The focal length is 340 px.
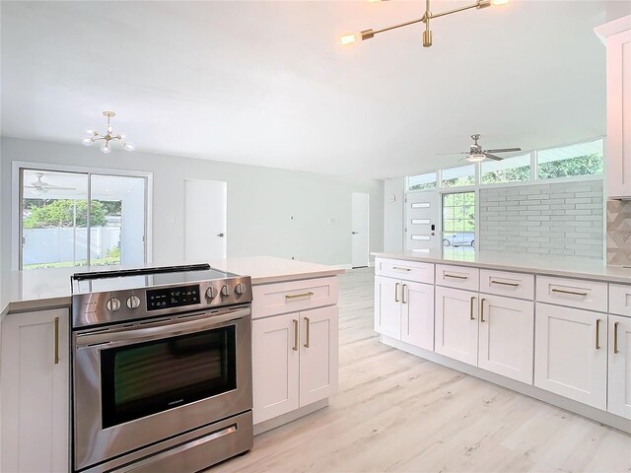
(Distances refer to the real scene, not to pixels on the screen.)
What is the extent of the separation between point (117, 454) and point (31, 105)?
369cm

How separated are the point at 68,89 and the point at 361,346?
11.6 feet

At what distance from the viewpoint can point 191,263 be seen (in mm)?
2160

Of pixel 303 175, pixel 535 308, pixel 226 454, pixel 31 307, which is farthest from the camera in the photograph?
pixel 303 175

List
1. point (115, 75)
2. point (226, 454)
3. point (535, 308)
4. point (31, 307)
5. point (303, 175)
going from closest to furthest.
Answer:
point (31, 307) → point (226, 454) → point (535, 308) → point (115, 75) → point (303, 175)

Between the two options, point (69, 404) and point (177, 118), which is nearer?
point (69, 404)

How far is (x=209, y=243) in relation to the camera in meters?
6.55

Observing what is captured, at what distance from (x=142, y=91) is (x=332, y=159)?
146 inches

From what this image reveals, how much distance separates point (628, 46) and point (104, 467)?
3326 mm

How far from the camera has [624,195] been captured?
2.02 m

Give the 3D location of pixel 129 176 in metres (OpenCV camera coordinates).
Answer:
(-3.05, -0.98, 5.64)

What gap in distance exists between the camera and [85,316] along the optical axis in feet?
4.25

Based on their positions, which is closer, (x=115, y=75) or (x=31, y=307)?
(x=31, y=307)

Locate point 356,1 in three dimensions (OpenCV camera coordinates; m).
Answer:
(0.24, -1.36, 1.99)

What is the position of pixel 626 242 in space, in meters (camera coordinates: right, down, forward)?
(2.06, 0.04, 2.28)

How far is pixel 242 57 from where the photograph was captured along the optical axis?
2.59 m

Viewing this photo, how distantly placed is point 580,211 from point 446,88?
4.16 metres

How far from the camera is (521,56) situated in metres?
2.65

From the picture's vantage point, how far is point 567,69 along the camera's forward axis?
2898mm

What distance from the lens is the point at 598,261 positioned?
8.41 ft

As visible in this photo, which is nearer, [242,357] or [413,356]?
[242,357]

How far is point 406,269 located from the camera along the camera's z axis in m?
2.93

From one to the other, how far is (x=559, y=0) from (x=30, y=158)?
6.10m
